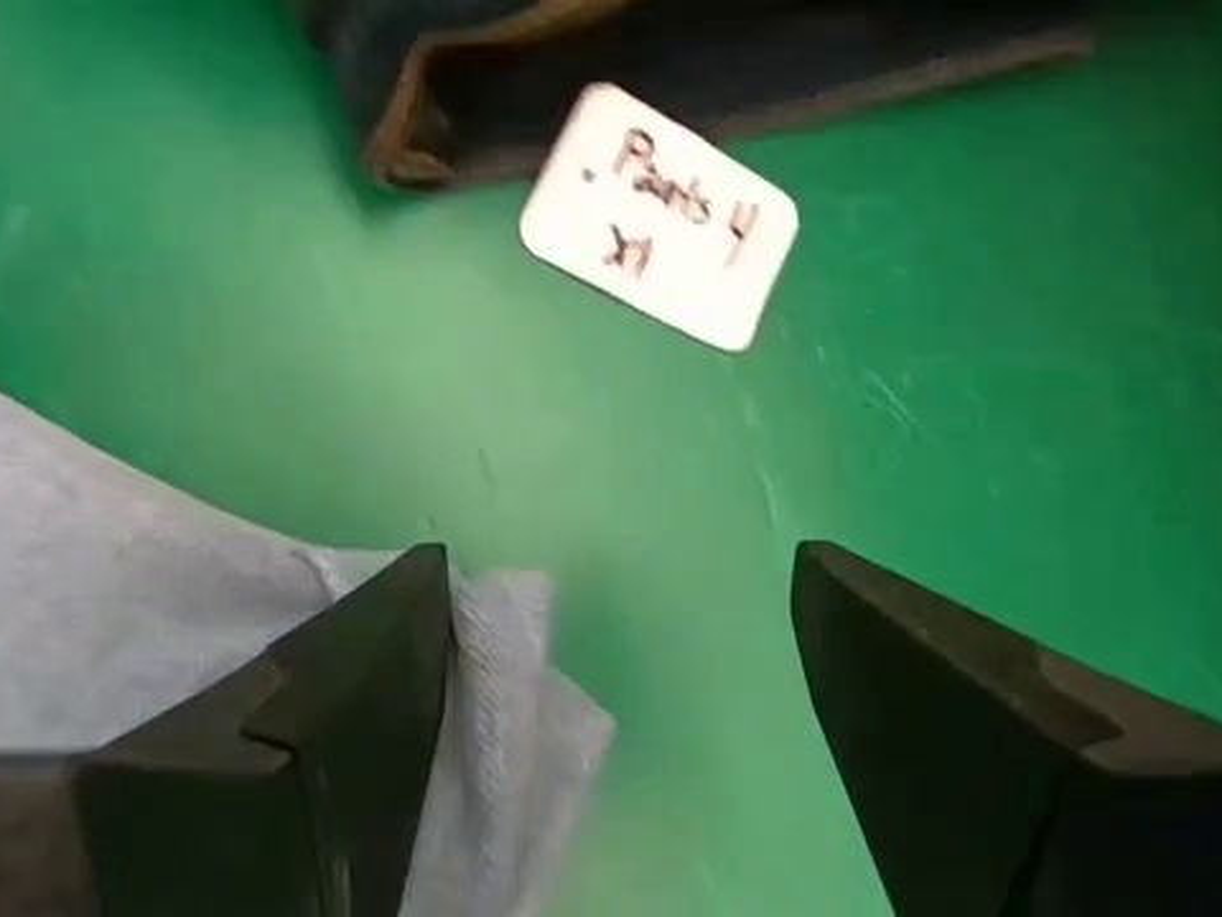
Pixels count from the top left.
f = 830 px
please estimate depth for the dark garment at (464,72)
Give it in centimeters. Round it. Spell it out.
fourteen centimetres
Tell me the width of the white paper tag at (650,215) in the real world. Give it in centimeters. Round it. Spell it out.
five centimetres
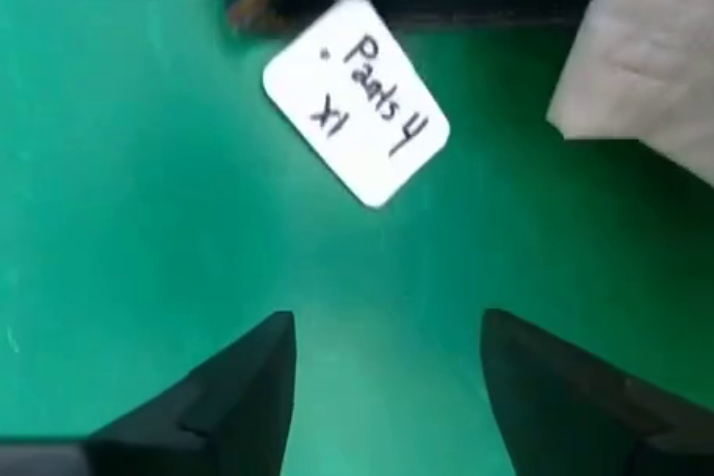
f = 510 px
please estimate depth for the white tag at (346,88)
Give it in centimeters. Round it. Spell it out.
fifteen centimetres
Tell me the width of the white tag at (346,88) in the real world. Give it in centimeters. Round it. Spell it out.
five centimetres
